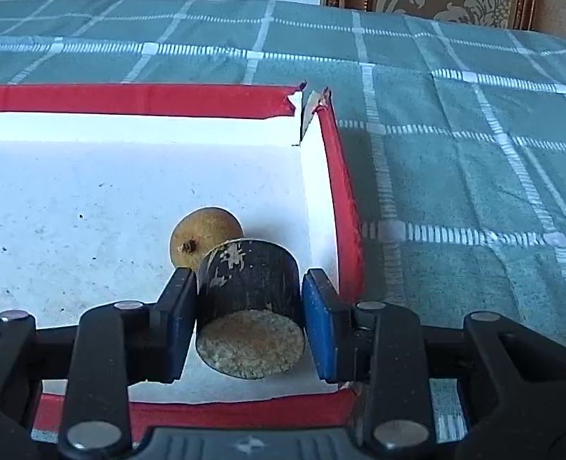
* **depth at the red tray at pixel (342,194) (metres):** 0.214
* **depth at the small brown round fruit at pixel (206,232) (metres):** 0.200
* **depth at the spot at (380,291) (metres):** 0.218
